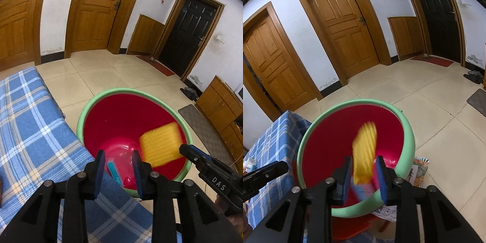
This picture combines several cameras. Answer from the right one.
Q1. What is the distance between the camera and pixel <384, 98>? Reply in plain English.
A1. Depth: 118.5 centimetres.

Q2. Estimate how far from the lens pixel <292, 88> is. Reply in plain English.
A2. The camera is 164.1 centimetres from pixel <292, 88>.

Q3. Tell me the distance between pixel <384, 98> and pixel <292, 88>. Reply in plain English.
A3. Looks like 154.0 centimetres.

Q4. distance from camera to pixel <375, 204>? Reply in plain English.
A4. 10.6 centimetres, roughly.

Q5. Check whether the distance from the camera to pixel <319, 195> exceeds 14 centimetres. Write 1 for yes and 0 for no.
A5. 0

Q6. Does pixel <340, 91> lie beyond 100 centimetres of the camera? Write 1 for yes and 0 for no.
A6. 1

Q7. Give the 3D distance separating pixel <439, 80> and pixel <340, 91>. Reply in plain English.
A7. I'd say 139.1 centimetres.

Q8. distance from camera to pixel <439, 80>? Reply in plain English.
A8. 113.6 centimetres.

